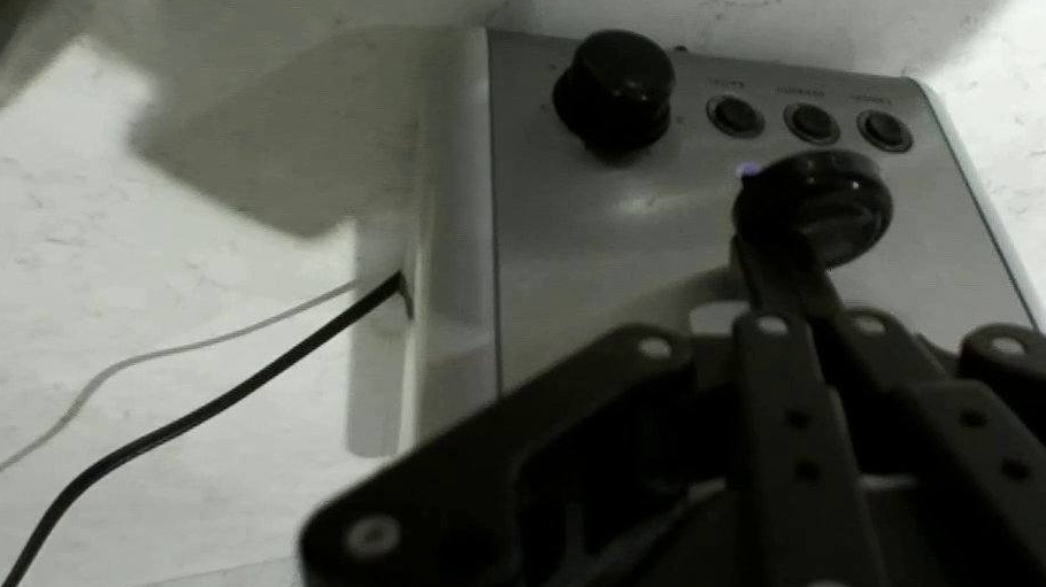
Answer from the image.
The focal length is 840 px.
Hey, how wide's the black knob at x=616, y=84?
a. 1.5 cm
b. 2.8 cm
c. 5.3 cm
b. 2.8 cm
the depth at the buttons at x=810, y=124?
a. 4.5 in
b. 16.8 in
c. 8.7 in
c. 8.7 in
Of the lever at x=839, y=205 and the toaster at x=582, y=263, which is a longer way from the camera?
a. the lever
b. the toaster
b. the toaster
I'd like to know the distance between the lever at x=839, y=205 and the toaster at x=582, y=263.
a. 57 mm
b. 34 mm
a. 57 mm
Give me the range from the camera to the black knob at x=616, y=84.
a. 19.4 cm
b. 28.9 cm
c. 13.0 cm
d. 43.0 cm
a. 19.4 cm
